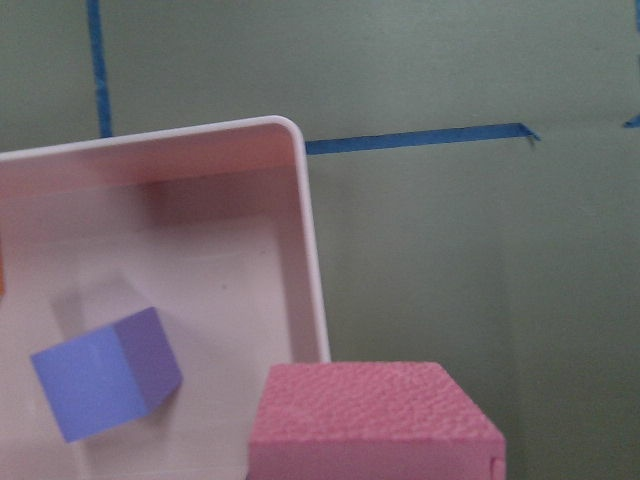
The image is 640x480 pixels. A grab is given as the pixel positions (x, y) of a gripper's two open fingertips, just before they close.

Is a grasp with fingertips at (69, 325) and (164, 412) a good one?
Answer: Yes

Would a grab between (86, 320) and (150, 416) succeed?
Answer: Yes

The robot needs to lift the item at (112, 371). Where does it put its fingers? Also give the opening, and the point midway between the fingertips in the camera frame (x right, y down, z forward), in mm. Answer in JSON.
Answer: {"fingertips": [[96, 313], [125, 427]], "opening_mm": 82, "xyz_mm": [-146, 92, 323]}

